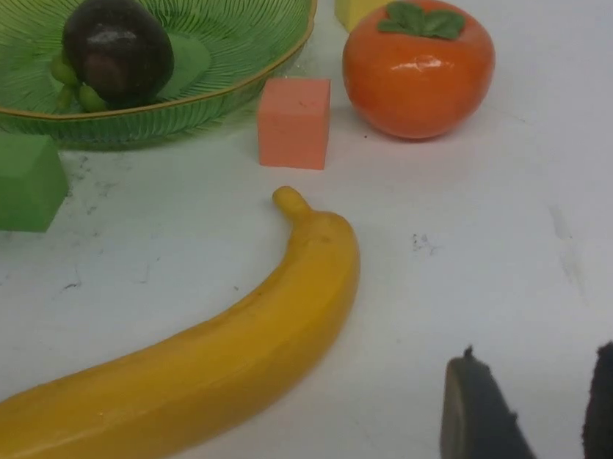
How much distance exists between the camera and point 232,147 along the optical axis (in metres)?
0.372

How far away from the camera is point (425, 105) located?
0.341 metres

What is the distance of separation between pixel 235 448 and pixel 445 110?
0.200 meters

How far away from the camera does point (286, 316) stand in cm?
23.9

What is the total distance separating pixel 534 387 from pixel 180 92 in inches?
10.79

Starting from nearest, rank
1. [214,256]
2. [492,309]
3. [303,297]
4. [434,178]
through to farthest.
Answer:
[303,297] → [492,309] → [214,256] → [434,178]

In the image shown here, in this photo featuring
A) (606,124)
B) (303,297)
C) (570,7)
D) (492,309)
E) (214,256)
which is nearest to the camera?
(303,297)

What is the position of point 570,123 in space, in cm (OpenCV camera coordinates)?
(14.7, -5.9, 38.2)

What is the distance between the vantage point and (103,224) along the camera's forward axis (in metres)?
0.326

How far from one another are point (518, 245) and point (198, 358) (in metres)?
0.163

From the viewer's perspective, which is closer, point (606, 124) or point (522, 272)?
point (522, 272)

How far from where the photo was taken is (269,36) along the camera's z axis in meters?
0.439

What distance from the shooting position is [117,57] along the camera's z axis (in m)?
0.360

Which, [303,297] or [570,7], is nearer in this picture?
[303,297]

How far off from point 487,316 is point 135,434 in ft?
0.489

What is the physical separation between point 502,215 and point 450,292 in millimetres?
60

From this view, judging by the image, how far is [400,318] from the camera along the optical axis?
28.0cm

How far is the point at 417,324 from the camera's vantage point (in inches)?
10.89

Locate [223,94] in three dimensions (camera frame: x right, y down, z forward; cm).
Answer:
(-4.3, -7.0, 34.8)

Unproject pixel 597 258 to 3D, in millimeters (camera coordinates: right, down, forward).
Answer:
(130, 13, 303)

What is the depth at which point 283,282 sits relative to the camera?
25.1cm

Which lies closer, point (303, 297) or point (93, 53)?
point (303, 297)

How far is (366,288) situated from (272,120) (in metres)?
0.103
